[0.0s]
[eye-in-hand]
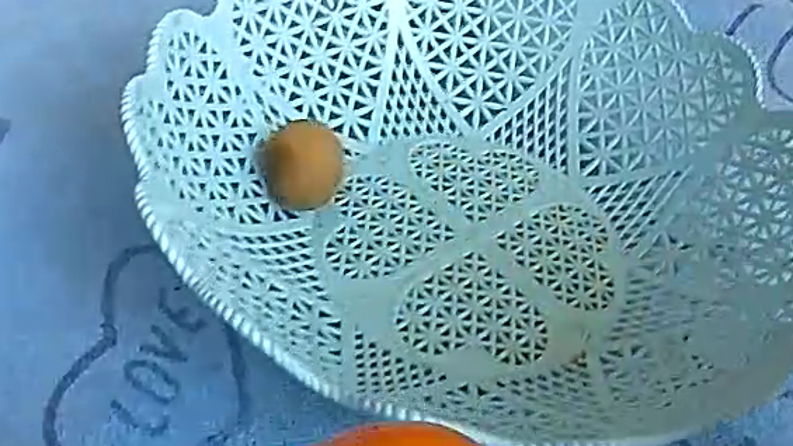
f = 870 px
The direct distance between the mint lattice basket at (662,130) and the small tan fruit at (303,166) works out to 13.2 centimeters.
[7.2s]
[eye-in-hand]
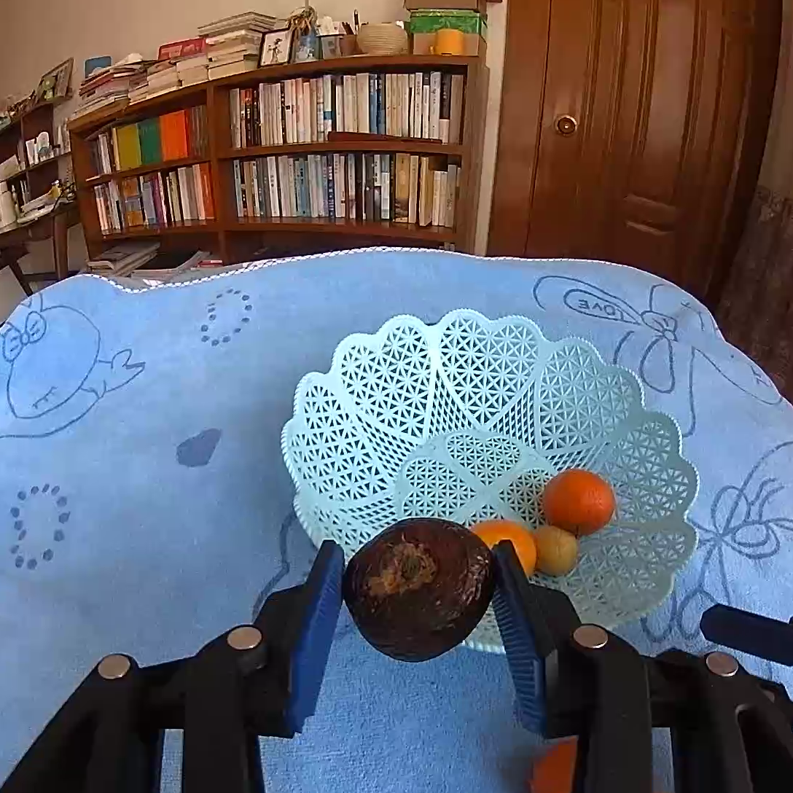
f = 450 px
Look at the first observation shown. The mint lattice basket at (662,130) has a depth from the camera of 30.1 centimeters.
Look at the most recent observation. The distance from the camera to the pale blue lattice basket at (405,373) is 28.3 centimeters.
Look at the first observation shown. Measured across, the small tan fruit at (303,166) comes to 2.8 centimeters.
